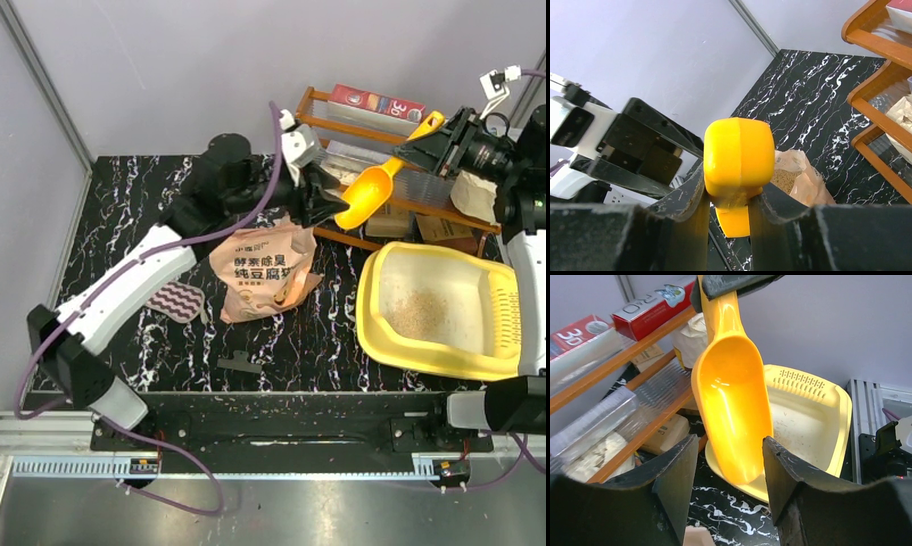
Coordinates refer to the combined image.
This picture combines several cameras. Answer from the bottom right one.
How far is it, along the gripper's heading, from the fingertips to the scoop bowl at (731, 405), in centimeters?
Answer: 4.5 centimeters
